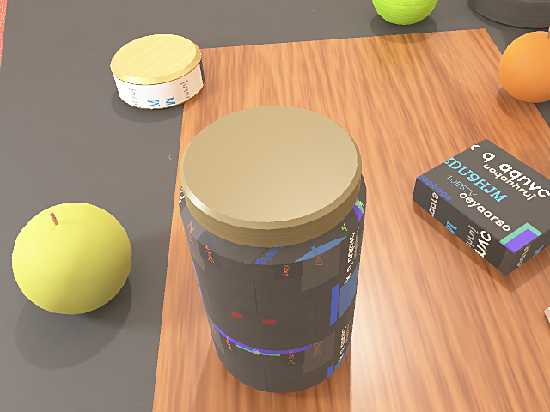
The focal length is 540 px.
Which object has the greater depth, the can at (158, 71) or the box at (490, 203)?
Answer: can
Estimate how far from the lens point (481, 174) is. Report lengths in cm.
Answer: 39.1
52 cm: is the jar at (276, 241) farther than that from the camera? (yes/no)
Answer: No
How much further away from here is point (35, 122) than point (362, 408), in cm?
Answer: 20.0
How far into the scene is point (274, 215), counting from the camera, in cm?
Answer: 20.9
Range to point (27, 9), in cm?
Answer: 66.3
